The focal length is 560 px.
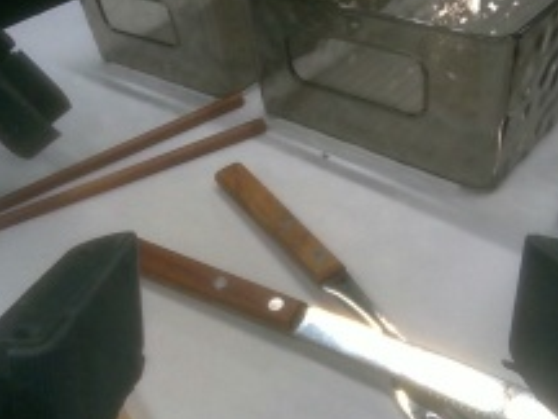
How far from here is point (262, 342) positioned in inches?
8.52

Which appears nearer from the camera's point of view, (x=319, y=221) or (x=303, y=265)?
(x=303, y=265)

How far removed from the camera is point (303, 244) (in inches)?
9.35

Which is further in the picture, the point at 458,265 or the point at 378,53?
the point at 378,53

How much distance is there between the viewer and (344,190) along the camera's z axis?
0.919ft

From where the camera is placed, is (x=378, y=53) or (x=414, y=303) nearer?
(x=414, y=303)

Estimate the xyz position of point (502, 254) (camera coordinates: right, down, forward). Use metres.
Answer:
(0.093, 0.019, 0.233)

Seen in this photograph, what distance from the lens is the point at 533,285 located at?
0.307ft

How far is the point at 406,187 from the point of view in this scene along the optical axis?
0.898 ft

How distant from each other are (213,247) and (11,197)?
13.6cm

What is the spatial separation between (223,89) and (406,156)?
13.6 centimetres

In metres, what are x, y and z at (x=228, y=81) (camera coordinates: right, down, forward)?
(-0.031, -0.080, 0.354)

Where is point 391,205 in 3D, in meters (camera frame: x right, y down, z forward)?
(0.053, -0.002, 0.266)

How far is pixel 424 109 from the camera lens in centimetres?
25.4

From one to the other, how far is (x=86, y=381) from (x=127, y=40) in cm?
36.6

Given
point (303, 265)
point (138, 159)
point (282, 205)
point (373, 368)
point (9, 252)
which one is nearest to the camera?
point (373, 368)

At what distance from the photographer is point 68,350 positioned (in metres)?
0.067

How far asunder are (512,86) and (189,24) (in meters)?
0.194

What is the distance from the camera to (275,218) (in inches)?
9.99

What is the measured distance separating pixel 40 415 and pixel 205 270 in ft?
0.561

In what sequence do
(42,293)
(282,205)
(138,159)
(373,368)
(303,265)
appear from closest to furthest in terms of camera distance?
(42,293)
(373,368)
(303,265)
(282,205)
(138,159)

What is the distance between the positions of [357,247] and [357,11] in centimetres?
10.4

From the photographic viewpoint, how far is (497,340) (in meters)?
0.202
